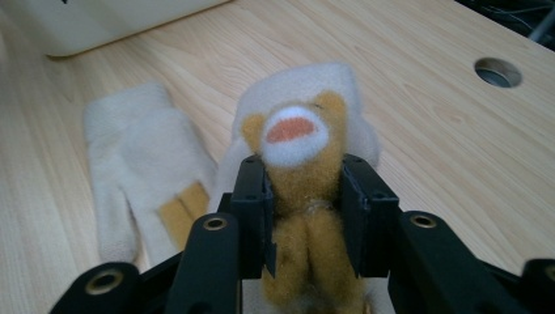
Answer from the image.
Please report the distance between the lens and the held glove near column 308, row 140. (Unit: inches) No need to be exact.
3 inches
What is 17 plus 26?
43
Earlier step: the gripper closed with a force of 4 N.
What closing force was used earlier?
4 N
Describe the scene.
A black gripper is closed around a small brown plush bear attached to a cream mitten. Another cream mitten lies to the left on a light wood-grain surface. A pale object sits at the top left, and there is a round hole in the surface at the right.
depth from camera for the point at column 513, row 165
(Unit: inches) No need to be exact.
10 inches
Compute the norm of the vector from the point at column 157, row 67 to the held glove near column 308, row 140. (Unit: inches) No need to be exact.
11 inches
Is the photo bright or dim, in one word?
Dim
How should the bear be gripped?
Gently, without crushing or tearing it.
